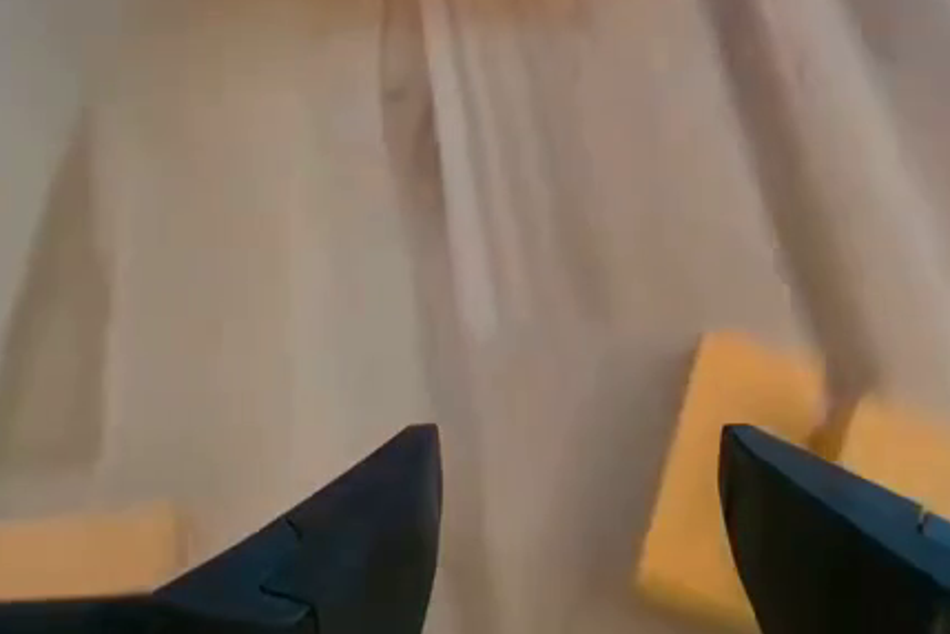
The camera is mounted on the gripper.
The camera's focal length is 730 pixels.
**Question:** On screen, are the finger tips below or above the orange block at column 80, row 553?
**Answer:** above

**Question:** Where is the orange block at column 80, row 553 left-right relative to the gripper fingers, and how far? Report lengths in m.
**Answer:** left: 0.104 m

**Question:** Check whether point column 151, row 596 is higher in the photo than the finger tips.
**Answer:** no

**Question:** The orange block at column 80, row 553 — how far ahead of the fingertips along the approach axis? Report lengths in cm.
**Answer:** 2.9 cm

